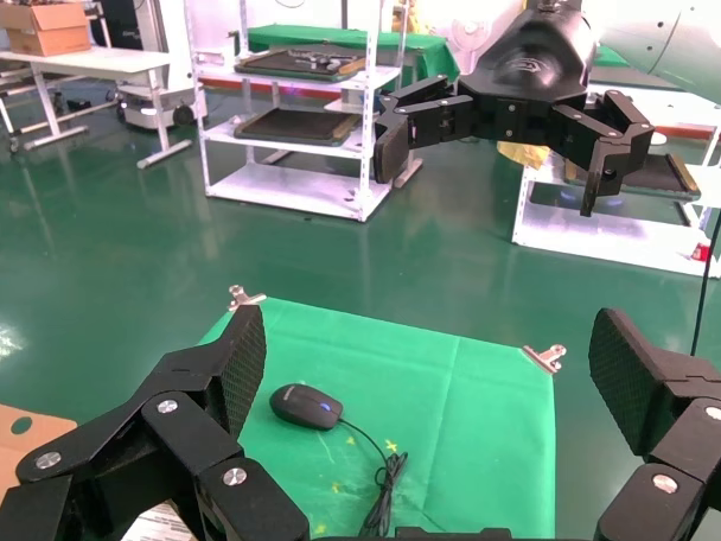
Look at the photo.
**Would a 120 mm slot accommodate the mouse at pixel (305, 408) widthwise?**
Yep

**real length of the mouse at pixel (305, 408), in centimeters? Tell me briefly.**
End to end, the mouse at pixel (305, 408) spans about 10 cm.

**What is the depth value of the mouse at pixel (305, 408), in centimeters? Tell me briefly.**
The estimated depth of the mouse at pixel (305, 408) from the camera is 71 cm.

